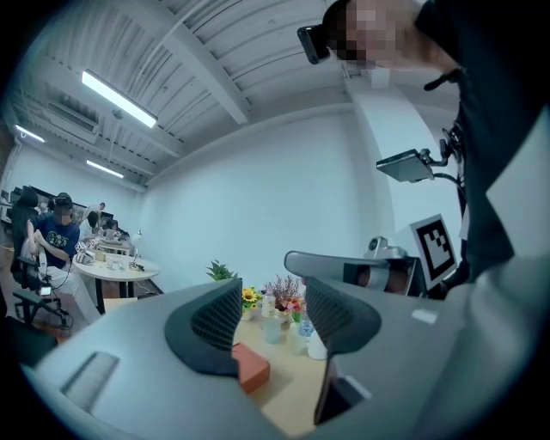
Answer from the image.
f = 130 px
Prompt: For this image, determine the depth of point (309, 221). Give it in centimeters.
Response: 112cm

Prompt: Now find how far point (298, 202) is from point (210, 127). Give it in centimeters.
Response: 221cm

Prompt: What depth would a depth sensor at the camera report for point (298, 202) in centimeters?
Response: 118cm

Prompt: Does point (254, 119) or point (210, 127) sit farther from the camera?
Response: point (210, 127)

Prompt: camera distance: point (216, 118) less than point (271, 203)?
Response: no

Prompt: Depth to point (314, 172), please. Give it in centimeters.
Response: 116cm

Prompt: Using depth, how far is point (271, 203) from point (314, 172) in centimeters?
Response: 52cm

